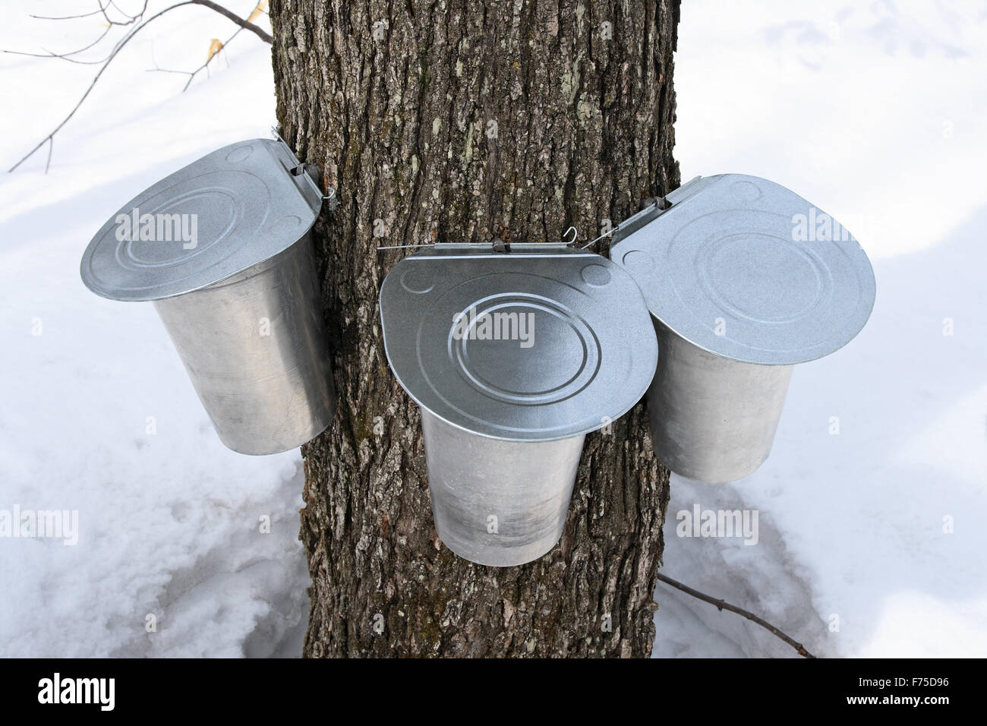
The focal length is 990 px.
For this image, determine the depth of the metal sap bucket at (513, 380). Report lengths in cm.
88.7 centimetres, roughly.
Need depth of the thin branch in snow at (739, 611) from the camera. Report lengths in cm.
About 146.8 centimetres.
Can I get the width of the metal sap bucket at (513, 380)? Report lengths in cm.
Something like 30.0 centimetres.
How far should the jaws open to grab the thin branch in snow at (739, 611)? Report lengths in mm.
That'd be about 10 millimetres.
